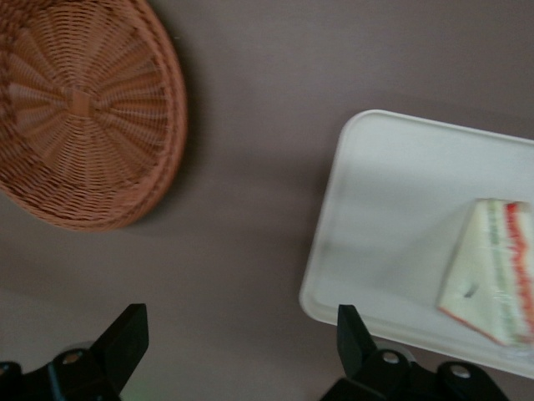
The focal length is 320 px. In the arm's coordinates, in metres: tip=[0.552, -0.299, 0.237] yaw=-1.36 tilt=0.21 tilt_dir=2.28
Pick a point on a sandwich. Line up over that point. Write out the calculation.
Sandwich: pixel (492, 280)
Spot straight below the gripper: (294, 198)
Offset right in the picture: about 0.229 m
Offset up in the picture: about -0.089 m
Picture right, in the arm's axes = (cos(yaw), sin(yaw)) = (cos(-1.36), sin(-1.36)) = (0.209, -0.978)
Picture up, in the arm's axes = (-sin(yaw), cos(yaw)) = (0.978, 0.209)
Move = offset right * picture right + offset up * picture up = 0.229 * (0.209, -0.978) + (-0.089) * (0.978, 0.209) = (-0.039, -0.243) m
New position = tip + move = (0.552, -0.299) + (-0.039, -0.243) = (0.513, -0.542) m
Length of the move = sqrt((-0.039)^2 + (-0.243)^2) = 0.246 m
Lined up already (within 0.02 m)? 0.246 >= 0.02, so no
